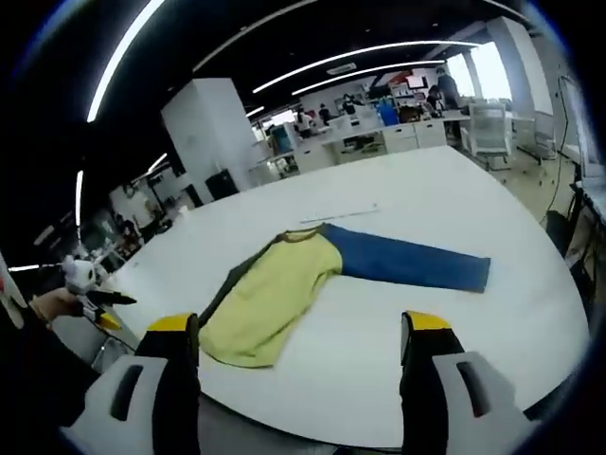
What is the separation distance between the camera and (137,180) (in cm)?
489.4

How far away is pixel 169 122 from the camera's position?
8.809ft

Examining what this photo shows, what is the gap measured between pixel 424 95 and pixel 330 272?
5.679 meters

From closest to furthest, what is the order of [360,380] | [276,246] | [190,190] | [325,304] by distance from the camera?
[360,380] < [325,304] < [276,246] < [190,190]

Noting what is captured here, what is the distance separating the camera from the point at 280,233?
64.9 centimetres

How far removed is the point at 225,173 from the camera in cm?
283.6

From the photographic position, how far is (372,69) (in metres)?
4.476

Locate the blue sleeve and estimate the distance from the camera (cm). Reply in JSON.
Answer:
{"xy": [407, 263], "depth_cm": 35.8}

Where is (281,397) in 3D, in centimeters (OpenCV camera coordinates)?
(-2.6, 25.4, 22.1)

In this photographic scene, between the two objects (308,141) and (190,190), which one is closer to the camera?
(308,141)

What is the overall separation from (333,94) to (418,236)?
667.9 centimetres

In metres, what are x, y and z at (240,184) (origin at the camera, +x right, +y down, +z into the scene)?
(-0.933, -0.699, 3.045)

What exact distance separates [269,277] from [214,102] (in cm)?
325.2

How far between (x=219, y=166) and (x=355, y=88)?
5.138m

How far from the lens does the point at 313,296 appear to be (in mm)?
379

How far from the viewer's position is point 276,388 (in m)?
0.238

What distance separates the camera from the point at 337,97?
5.418 metres

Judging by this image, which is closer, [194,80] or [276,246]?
[276,246]

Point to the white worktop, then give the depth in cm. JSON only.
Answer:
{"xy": [398, 180], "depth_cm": 68.5}
